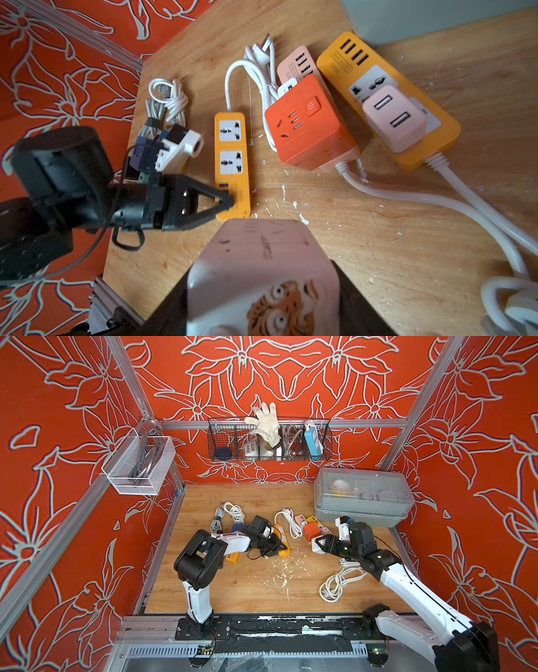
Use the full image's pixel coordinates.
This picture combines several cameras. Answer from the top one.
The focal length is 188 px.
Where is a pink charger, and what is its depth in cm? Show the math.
Location: (393, 119)
Edge pixels: (375, 92), (416, 143)
Size in the image = sqrt((416 - 375)^2 + (143 - 92)^2) = 65 px
Actual size ≈ 4.8 cm
Depth = focal length * actual size / size in the image = 188 * 4.8 / 65 = 13.9 cm
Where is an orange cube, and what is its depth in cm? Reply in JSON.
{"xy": [308, 125], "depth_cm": 16.3}
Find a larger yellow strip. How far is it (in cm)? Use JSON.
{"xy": [431, 136], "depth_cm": 15.9}
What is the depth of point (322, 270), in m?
0.068
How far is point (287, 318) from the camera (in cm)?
6.4
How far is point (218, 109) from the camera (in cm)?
39.2
